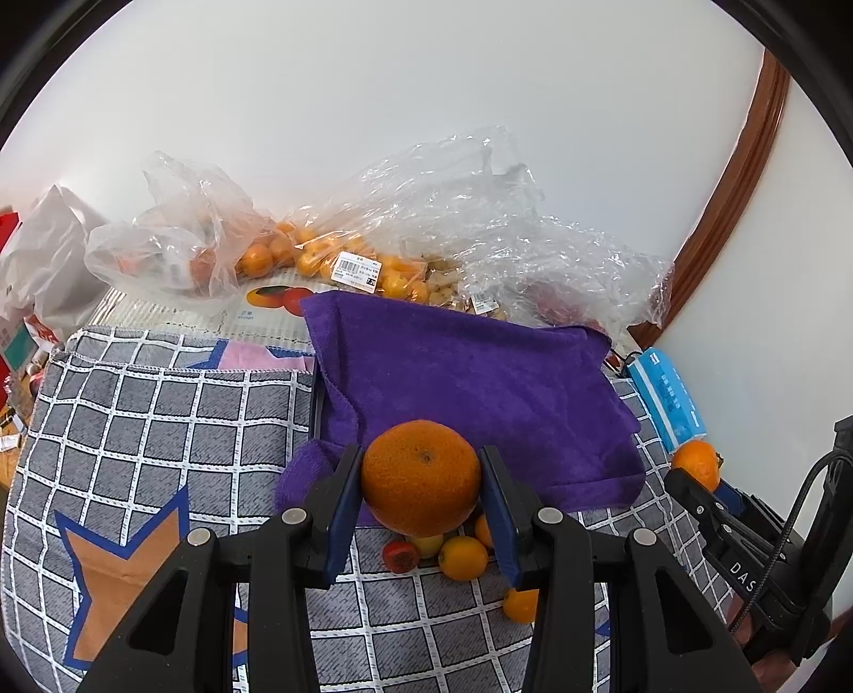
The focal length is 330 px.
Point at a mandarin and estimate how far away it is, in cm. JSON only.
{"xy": [421, 477], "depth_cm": 9.5}
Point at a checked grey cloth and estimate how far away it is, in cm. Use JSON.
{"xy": [160, 427], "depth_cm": 19.4}
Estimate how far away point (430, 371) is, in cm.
32.2
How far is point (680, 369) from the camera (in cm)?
54.8
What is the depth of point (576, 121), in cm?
32.4
